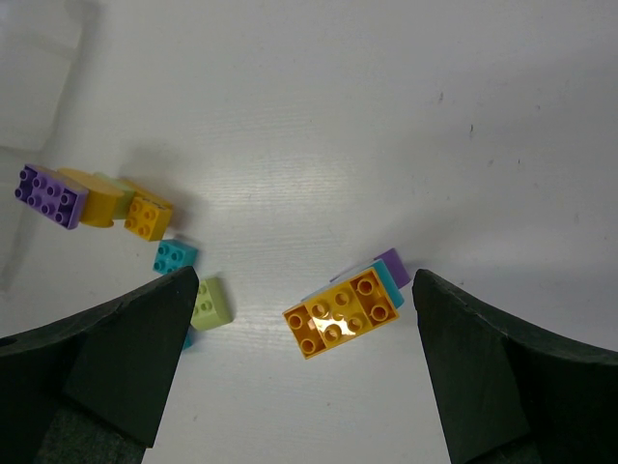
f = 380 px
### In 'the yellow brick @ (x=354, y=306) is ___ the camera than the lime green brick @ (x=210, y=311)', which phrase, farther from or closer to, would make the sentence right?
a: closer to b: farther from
a

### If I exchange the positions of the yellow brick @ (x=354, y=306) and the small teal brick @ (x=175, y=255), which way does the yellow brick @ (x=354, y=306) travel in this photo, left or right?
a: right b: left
b

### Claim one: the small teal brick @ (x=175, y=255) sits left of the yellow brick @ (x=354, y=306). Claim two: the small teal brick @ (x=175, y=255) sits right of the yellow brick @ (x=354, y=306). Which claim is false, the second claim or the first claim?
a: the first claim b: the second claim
b

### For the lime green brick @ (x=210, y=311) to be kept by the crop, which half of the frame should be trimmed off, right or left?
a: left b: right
b

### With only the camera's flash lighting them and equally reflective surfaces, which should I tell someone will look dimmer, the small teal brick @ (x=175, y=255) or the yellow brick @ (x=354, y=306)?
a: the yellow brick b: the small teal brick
b

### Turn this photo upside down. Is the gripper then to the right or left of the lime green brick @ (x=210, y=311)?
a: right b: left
b

